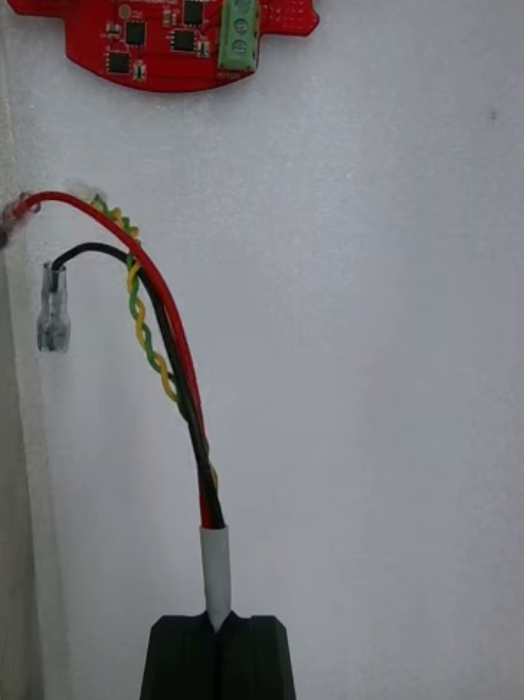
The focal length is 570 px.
Question: How far does the camera sit from the surface at x=370, y=625, in m? Round it. Reply in plain English.
Answer: The surface at x=370, y=625 has a depth from the camera of 0.20 m.

Question: Along the viewing direction, how far away is the surface at x=303, y=66, in m? Round it. Reply in plain English.
Answer: From the look of it, the surface at x=303, y=66 is 0.16 m from the camera.

Question: Is the distance from the camera to the surface at x=303, y=605 smaller than the distance from the camera to the surface at x=115, y=127?
Answer: No.

Question: How far away does the surface at x=156, y=478 sit from the point where this was shot, in m? Round it. Reply in plain English.
Answer: The estimated depth of the surface at x=156, y=478 from the camera is 0.18 m.

Question: In three-dimensional space, how far apart are the surface at x=303, y=66 and the surface at x=84, y=234, in m? Round it. Reply in plain English.
Answer: The real-world distance between the surface at x=303, y=66 and the surface at x=84, y=234 is approximately 0.08 m.

Question: Give me the range from the camera to the surface at x=98, y=689. (Unit: m) Round it. Reply in plain English.
Answer: The distance from the camera to the surface at x=98, y=689 is 0.19 m.

